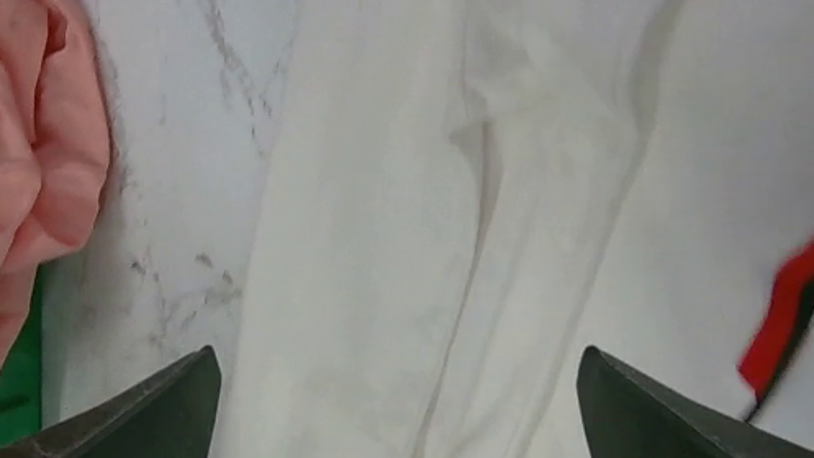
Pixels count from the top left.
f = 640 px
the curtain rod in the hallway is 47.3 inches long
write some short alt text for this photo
a gripper's dark fingers over a piece of white fabric on a marbled surface.

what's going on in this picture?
a gripper is held above a creased white cloth on a white marbled surface, with some pink fabric and a bit of green at the left and a red and black item at the right.

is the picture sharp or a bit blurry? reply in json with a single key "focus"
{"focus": "a bit blurry"}

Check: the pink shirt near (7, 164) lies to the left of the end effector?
Yes.

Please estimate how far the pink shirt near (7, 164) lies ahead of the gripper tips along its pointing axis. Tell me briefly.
207 millimeters.

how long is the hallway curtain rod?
the hallway curtain rod is 47.3 inches long.

